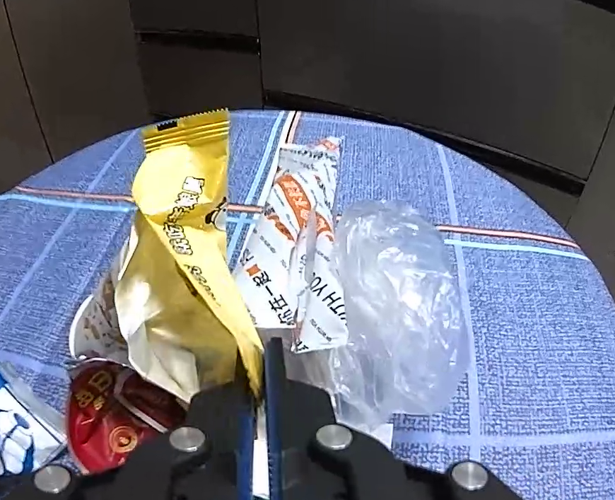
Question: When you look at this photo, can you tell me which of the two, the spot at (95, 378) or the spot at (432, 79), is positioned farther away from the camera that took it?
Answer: spot at (432, 79)

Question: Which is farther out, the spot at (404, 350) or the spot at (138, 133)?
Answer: spot at (138, 133)

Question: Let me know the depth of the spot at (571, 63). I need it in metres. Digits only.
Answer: 0.552

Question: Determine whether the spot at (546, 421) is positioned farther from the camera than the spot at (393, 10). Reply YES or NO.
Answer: NO

